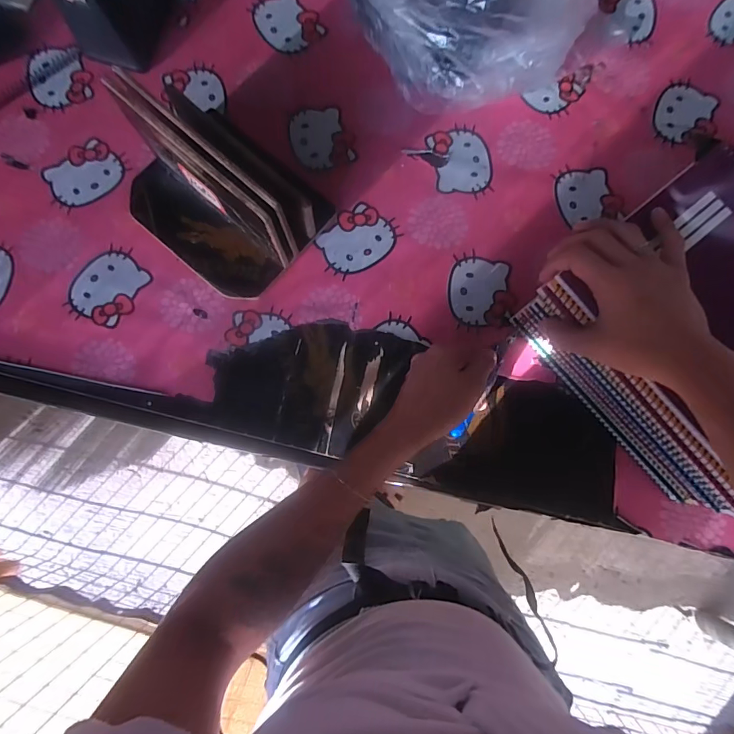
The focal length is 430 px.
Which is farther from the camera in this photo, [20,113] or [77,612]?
[77,612]

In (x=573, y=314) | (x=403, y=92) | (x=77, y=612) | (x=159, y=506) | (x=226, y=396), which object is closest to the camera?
(x=573, y=314)

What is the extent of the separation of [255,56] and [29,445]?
138.2 centimetres

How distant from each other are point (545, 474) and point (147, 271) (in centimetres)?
48.9

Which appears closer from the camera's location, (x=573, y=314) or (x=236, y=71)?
(x=573, y=314)

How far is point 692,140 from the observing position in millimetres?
511

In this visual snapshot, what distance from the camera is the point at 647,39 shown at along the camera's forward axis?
53.0 cm

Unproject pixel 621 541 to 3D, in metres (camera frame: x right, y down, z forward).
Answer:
(0.777, 0.531, 1.310)

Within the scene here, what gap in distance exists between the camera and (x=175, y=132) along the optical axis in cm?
37.2

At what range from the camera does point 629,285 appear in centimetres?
32.8

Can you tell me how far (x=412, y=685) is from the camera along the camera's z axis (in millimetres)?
228

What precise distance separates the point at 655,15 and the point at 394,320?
1.684 ft

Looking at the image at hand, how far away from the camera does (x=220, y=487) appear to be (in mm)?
1323

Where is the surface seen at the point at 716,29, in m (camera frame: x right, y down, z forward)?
(0.440, -0.423, 0.540)

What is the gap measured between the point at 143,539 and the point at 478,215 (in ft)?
4.447

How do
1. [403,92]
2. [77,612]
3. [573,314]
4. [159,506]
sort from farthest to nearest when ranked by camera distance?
1. [159,506]
2. [77,612]
3. [403,92]
4. [573,314]

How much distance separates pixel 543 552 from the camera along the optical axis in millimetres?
1282

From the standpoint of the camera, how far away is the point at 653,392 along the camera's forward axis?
35.3 centimetres

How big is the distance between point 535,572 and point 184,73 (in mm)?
1423

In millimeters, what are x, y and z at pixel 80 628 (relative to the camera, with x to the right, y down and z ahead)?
(-664, 606, 996)

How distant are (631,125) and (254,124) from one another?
1.472 ft

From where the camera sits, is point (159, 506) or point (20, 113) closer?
point (20, 113)

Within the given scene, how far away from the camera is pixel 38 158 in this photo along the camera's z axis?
50.3cm
